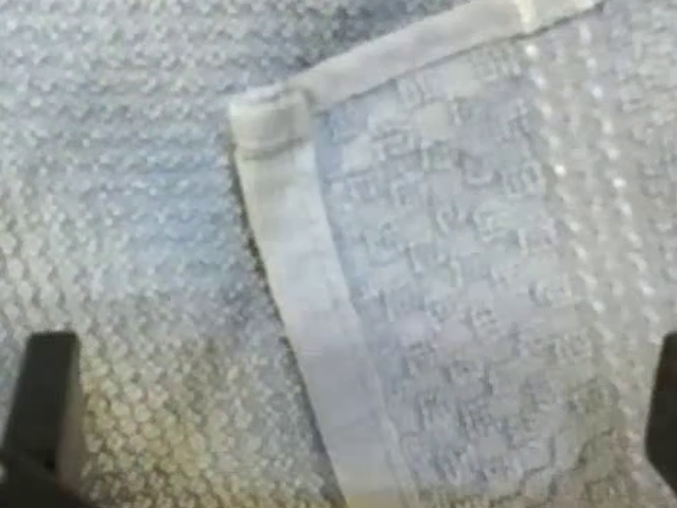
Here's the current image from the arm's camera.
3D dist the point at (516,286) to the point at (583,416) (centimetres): 3
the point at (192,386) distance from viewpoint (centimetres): 19
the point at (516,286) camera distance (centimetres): 21
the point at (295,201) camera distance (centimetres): 19
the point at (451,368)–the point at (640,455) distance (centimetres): 4
